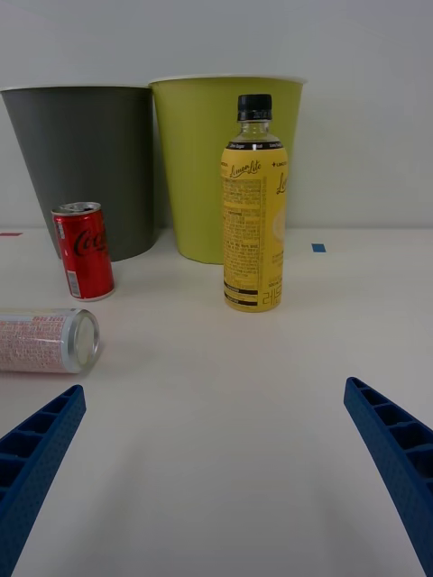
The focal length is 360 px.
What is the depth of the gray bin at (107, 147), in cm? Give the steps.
Real size ≈ 16.5 cm
Edge pixels: (30, 174), (152, 172)
Size in the image = √((152 - 30)² + (174 - 172)²) = 122 px
Distance = focal length · real size / size in the image = 360 · 16.5 / 122 = 48.7 cm
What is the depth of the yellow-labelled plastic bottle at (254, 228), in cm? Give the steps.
Real size ≈ 20.4 cm
Edge pixels: (254, 95), (254, 311)
Size in the image = 311 - 95 = 216 px
Distance = focal length · real size / size in the image = 360 · 20.4 / 216 = 34.0 cm
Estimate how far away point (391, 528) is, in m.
0.181
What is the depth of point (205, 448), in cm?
22.9
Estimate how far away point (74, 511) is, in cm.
19.4
